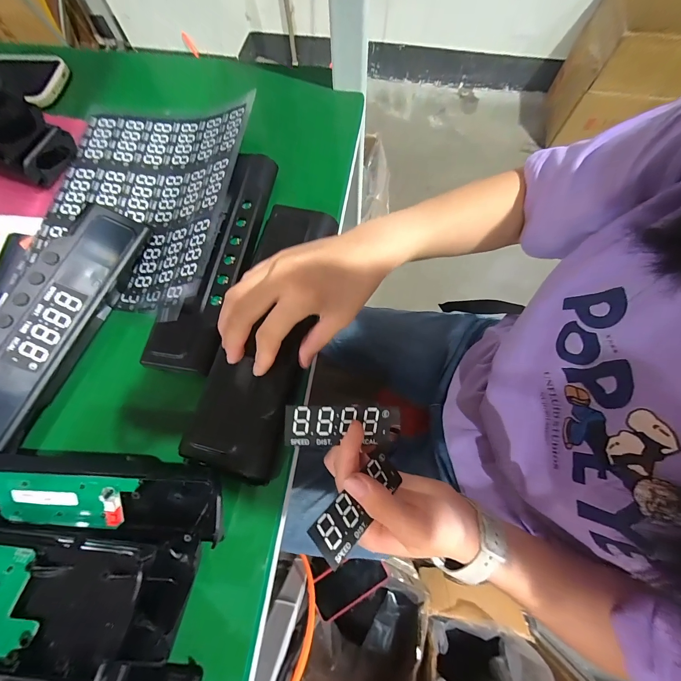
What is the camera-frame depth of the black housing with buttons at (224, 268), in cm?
31.3
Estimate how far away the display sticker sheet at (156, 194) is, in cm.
33.4
